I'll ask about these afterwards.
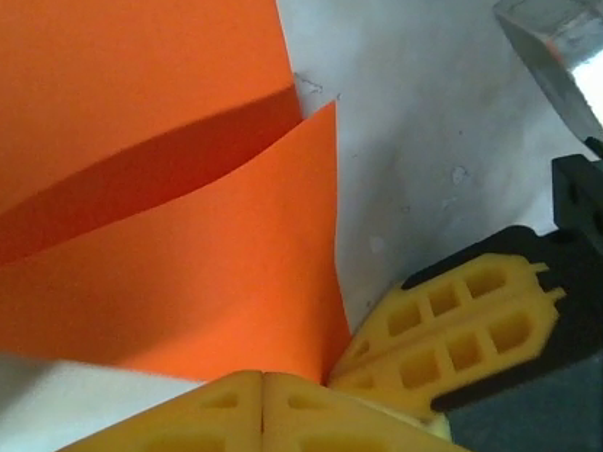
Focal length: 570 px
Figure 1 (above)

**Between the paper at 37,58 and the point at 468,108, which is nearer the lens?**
the paper at 37,58

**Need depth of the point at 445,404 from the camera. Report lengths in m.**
0.129m

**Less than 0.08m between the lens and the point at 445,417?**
no

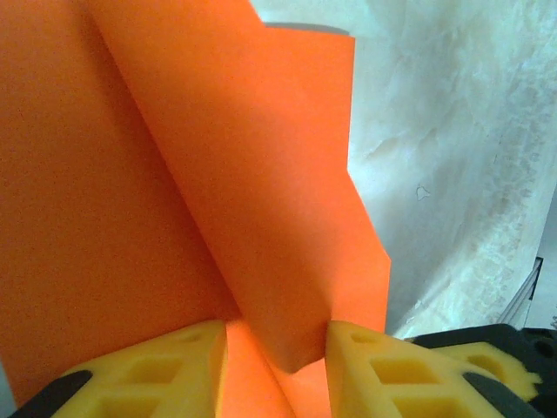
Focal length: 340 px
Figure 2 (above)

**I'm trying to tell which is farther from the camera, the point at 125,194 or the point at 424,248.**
the point at 424,248

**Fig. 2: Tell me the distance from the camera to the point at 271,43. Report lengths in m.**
0.080m

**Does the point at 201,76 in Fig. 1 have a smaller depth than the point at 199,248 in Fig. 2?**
no

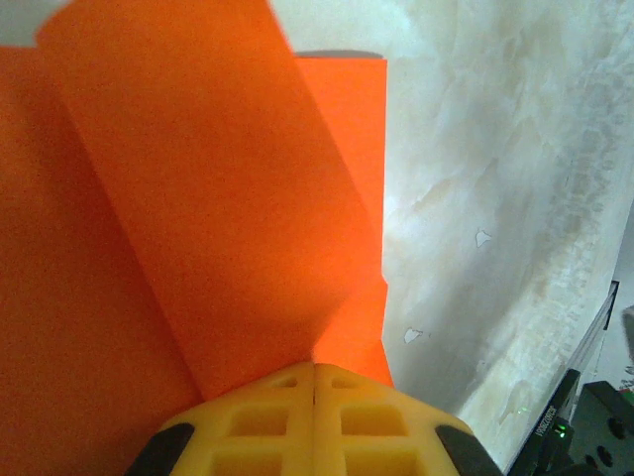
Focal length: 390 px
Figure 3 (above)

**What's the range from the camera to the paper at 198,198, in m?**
0.062m

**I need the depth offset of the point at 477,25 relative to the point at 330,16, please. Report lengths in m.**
0.039m

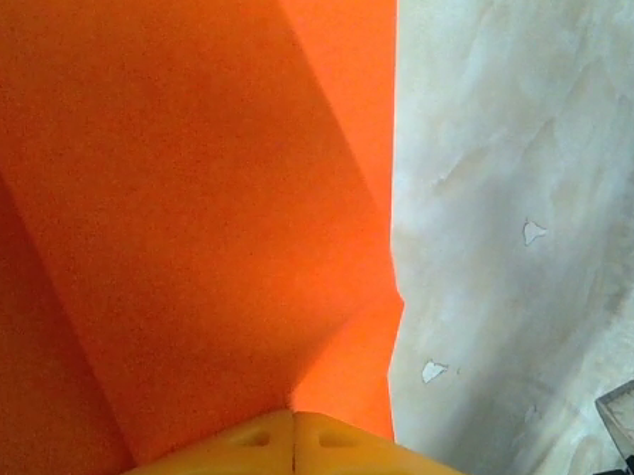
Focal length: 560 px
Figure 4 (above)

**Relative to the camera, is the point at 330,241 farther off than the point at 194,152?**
yes

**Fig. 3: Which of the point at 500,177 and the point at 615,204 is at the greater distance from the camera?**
the point at 615,204

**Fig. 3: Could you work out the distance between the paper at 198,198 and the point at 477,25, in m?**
0.102m

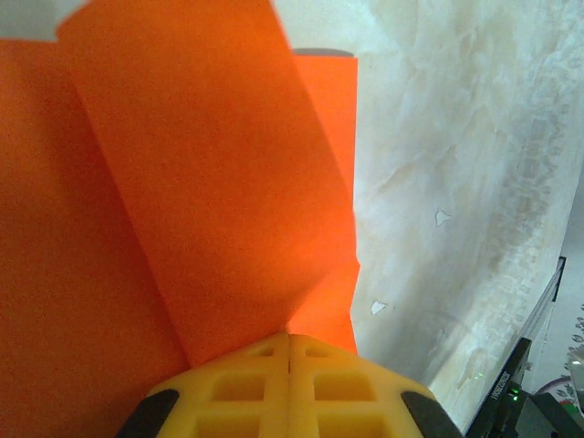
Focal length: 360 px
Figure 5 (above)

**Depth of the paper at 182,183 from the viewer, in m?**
0.062m

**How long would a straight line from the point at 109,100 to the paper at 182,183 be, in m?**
0.017m

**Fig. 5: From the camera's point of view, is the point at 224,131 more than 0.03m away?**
yes

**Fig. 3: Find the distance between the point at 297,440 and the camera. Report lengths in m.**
0.060m

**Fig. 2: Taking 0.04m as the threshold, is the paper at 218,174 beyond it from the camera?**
yes

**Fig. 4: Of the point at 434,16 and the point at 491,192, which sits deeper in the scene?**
the point at 491,192

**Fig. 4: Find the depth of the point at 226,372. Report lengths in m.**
0.080m

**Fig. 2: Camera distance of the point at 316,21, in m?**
0.091m

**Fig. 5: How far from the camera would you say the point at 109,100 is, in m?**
0.052m

